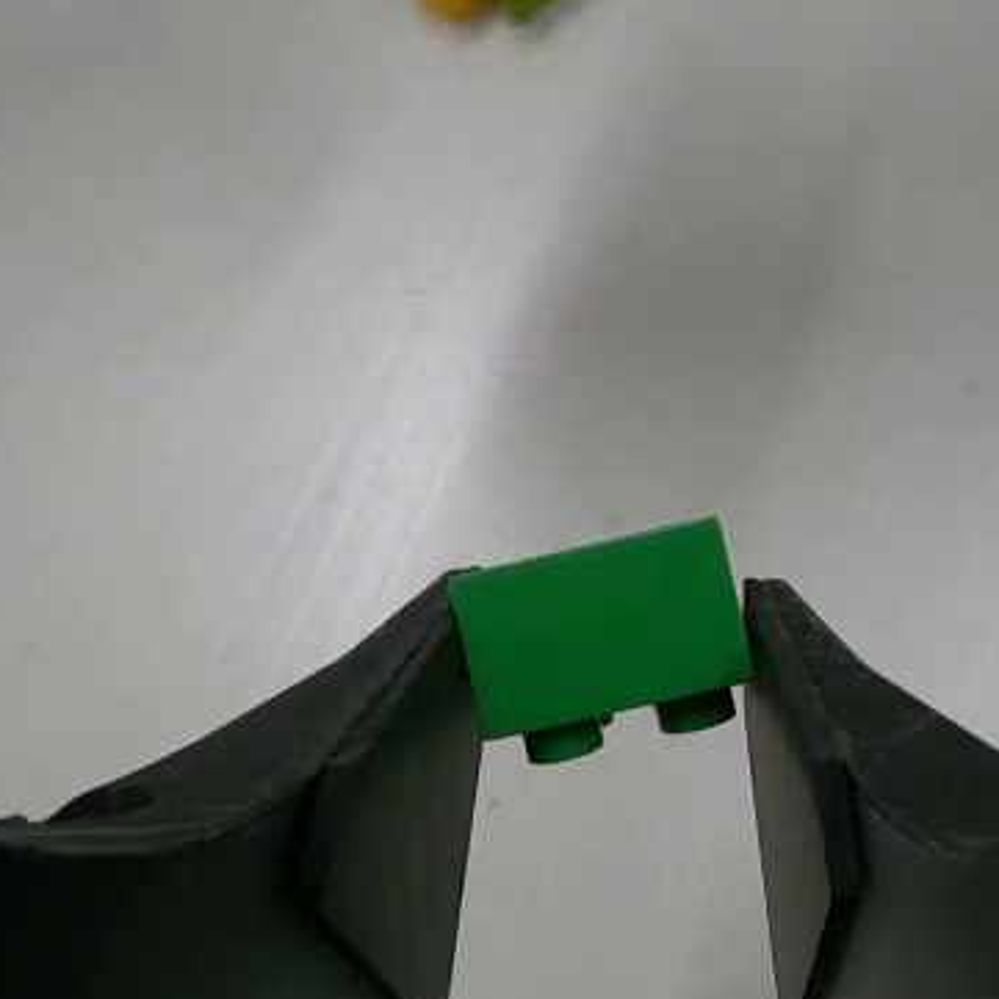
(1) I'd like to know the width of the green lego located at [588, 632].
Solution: About 0.8 in.
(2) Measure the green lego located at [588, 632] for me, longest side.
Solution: About 1.3 in.
